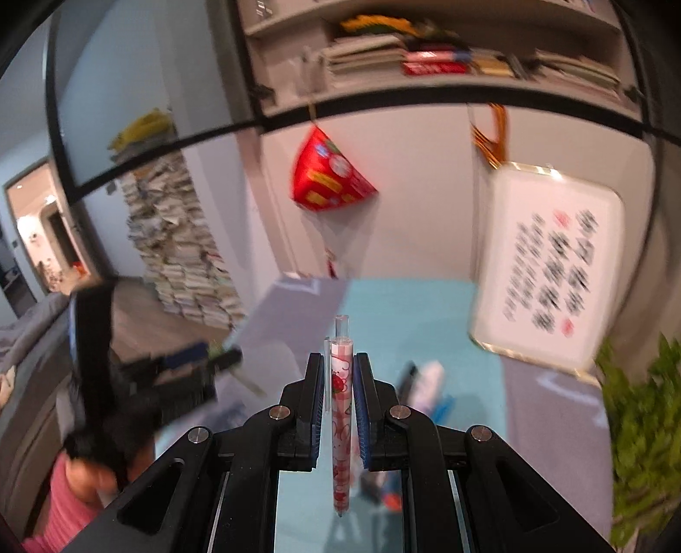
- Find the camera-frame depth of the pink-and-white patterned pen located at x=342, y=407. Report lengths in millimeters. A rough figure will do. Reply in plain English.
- I'd estimate 108mm.
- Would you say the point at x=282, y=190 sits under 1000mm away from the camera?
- Yes
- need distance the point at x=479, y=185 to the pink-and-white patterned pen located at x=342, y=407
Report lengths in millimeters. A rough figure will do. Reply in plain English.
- Around 570mm.
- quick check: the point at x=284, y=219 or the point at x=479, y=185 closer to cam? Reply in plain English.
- The point at x=479, y=185 is nearer.
